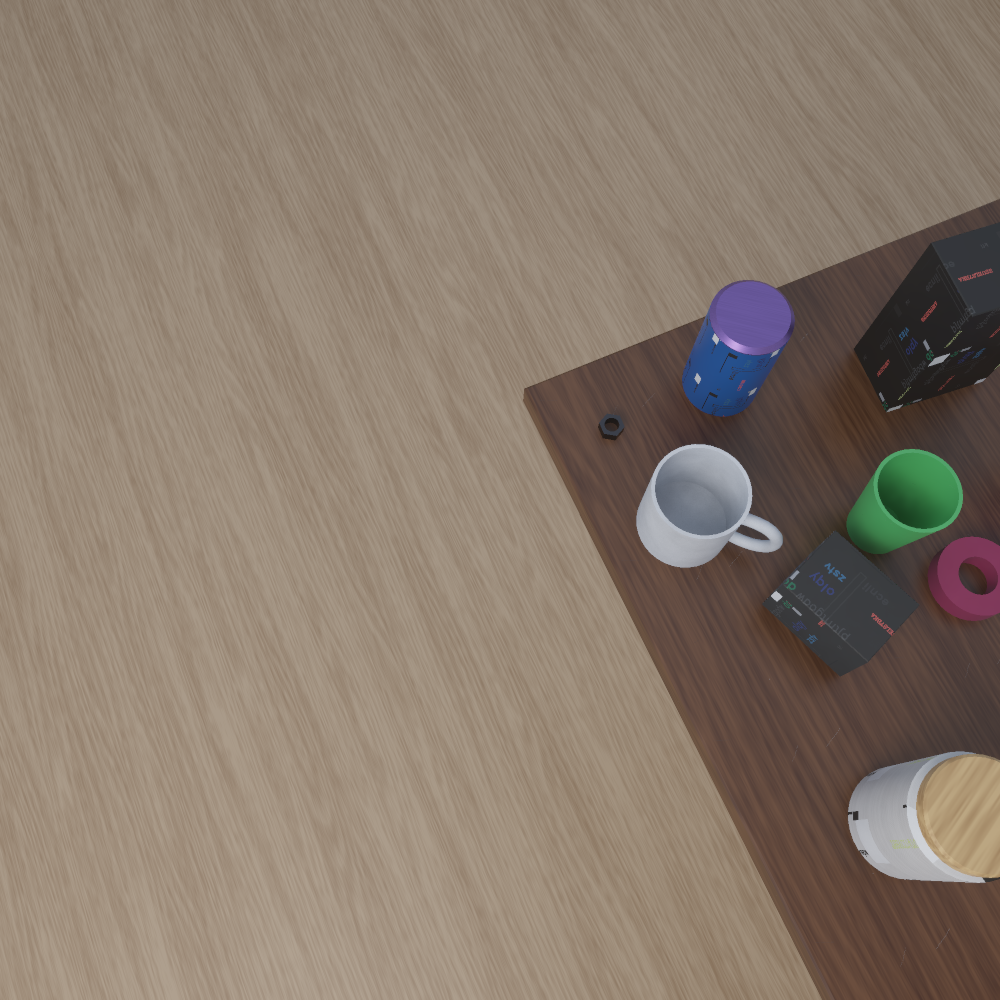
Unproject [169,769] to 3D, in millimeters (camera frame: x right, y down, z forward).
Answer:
(-536, 437, 1640)

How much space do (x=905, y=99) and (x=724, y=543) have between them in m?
1.722

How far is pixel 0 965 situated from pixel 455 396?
3.854ft

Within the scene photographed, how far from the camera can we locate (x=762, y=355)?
2.536 ft

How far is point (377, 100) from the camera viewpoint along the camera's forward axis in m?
2.096

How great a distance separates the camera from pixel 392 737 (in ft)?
5.456

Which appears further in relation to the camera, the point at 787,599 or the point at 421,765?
the point at 421,765

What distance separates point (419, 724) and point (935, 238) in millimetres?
1093

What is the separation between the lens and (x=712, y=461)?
0.806 metres

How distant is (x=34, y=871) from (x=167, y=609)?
45.0 cm

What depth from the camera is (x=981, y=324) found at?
0.753 meters

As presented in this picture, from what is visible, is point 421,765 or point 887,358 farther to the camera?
point 421,765

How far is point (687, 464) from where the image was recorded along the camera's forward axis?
2.693 ft

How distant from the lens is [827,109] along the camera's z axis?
211.0 cm

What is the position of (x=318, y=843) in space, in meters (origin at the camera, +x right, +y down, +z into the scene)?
(-0.288, 0.545, 1.606)

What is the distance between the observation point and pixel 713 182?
204.3cm

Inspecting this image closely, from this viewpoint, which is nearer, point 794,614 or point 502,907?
point 794,614
